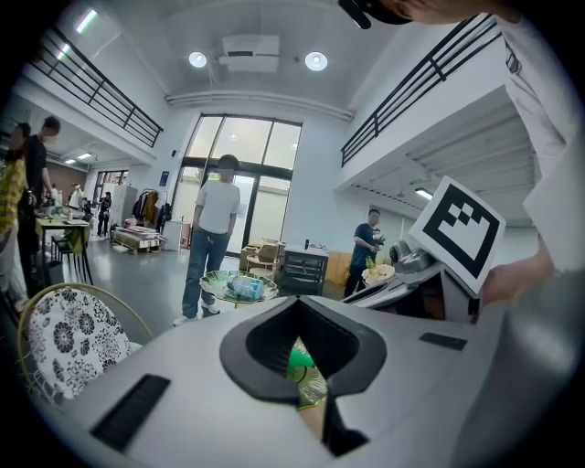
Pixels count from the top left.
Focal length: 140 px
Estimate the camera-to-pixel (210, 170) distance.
3.47 meters
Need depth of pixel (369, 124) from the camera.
2.25 meters
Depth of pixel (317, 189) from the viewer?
3.68 meters
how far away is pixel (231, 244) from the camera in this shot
3.65 meters
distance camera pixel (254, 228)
3.75 meters
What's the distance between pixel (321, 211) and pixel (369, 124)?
2.38 meters
